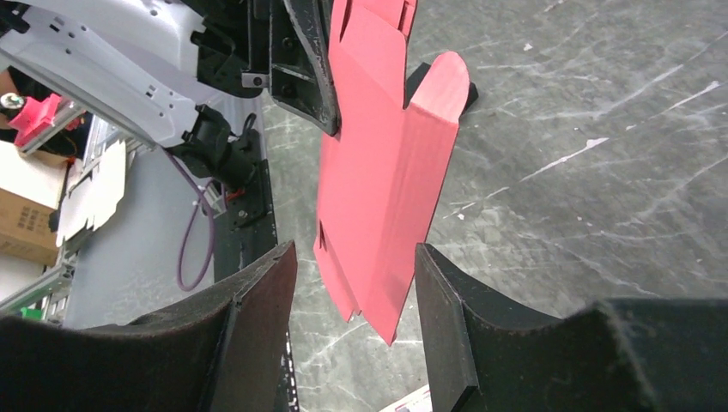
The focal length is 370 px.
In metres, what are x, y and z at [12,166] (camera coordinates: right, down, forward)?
(-2.512, -0.262, 2.585)

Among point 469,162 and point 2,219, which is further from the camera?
point 2,219

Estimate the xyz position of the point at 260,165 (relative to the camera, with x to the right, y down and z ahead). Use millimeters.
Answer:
(-190, -67, 641)

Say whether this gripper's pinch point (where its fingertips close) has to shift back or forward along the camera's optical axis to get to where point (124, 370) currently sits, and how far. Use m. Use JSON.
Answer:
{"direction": "back", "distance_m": 0.100}

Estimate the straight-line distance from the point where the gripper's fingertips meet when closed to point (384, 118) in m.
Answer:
0.055

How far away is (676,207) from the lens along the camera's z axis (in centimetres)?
34.3

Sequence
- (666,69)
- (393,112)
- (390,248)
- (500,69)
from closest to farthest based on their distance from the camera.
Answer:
1. (393,112)
2. (390,248)
3. (666,69)
4. (500,69)

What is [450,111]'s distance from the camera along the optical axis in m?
0.121

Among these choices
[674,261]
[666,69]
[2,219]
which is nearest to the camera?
[674,261]

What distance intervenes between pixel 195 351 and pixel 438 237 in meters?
0.391

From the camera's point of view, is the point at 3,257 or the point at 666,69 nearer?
the point at 666,69

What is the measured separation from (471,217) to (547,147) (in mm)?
118

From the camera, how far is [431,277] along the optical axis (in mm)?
106

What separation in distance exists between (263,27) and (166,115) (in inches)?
12.14

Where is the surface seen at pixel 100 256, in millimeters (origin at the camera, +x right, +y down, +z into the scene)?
(-553, 106, 753)

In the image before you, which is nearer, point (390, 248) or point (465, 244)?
point (390, 248)

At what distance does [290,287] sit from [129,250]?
72.5cm

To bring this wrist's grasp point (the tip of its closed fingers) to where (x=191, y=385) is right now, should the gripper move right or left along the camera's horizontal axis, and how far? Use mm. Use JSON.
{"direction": "left", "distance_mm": 24}

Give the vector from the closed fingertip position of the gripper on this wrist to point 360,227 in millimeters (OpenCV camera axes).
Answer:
(1, -7, 36)

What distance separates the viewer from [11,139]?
1227mm

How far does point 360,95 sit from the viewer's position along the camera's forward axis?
0.173m

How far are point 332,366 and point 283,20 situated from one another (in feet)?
1.173

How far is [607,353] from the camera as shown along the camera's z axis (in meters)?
0.035

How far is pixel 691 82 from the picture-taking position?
0.386 m

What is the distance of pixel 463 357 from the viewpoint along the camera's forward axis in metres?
0.073

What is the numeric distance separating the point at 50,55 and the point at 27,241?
2531 millimetres

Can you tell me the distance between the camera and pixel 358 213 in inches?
7.39
